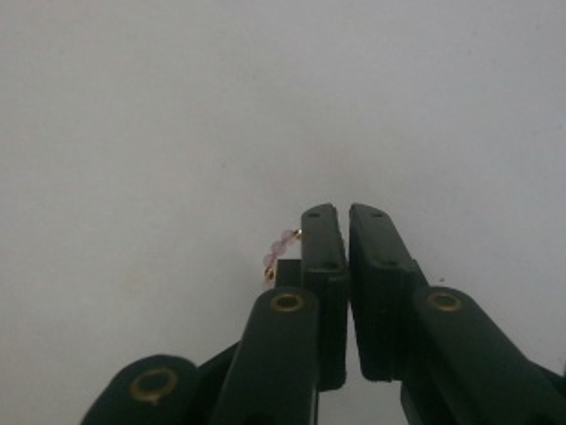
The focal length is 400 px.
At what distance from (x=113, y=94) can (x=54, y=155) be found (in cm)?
3.3

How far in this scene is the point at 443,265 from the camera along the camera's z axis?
0.151 metres

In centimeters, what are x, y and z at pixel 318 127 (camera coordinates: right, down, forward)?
(1.5, -3.5, 16.5)

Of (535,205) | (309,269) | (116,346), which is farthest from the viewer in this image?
(535,205)

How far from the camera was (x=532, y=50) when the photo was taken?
0.595 ft

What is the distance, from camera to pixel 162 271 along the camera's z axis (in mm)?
146

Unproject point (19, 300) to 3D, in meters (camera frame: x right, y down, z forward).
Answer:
(-0.091, 0.031, 0.141)

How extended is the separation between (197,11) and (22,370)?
6.14 inches

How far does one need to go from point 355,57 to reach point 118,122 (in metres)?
0.104

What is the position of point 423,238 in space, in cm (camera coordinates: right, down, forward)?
(5.5, 1.0, 15.4)

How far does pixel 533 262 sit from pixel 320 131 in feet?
0.327

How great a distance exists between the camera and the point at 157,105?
0.165m

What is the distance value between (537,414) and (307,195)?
0.117 metres

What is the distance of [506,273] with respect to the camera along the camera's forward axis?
0.498ft

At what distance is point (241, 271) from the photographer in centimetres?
14.8

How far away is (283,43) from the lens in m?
0.176

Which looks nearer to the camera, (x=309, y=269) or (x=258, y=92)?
(x=309, y=269)

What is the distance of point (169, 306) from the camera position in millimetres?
143

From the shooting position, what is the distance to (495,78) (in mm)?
176

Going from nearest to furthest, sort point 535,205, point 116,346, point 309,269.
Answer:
point 309,269
point 116,346
point 535,205

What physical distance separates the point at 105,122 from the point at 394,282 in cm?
13.7

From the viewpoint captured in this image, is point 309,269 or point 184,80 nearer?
point 309,269
